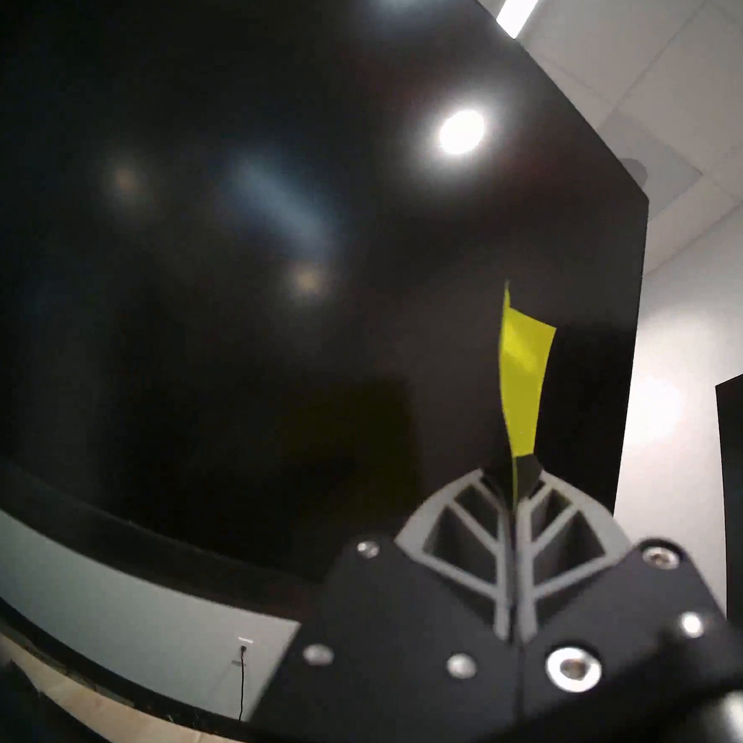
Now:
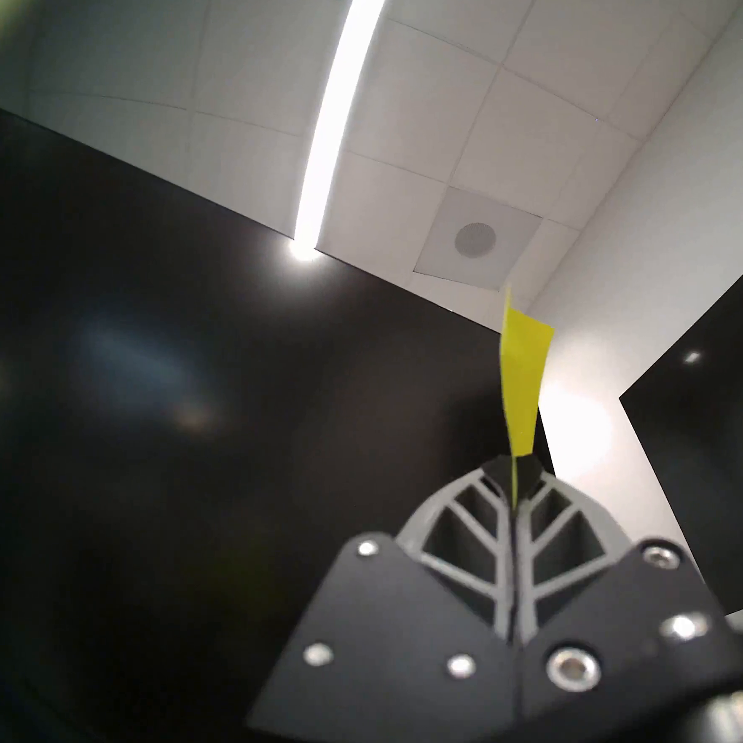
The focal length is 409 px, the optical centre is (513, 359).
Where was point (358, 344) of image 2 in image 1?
[451, 52]
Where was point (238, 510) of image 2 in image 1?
[206, 89]
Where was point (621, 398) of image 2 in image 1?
[717, 387]
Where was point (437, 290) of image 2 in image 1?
hidden
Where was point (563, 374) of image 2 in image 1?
[658, 352]
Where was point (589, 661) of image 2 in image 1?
on the gripper
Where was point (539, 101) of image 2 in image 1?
[738, 47]
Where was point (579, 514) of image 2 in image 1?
on the gripper
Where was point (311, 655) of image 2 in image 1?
on the gripper
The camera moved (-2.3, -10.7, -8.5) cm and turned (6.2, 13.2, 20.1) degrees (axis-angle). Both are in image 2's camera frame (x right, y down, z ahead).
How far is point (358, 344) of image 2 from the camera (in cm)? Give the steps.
Match in image 1: (451, 52)
Lens distortion: too large to triangulate
Depth ~ 29.1 cm
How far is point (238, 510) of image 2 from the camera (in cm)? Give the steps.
Match in image 1: (206, 89)
Lens distortion: too large to triangulate
Depth ~ 17.9 cm
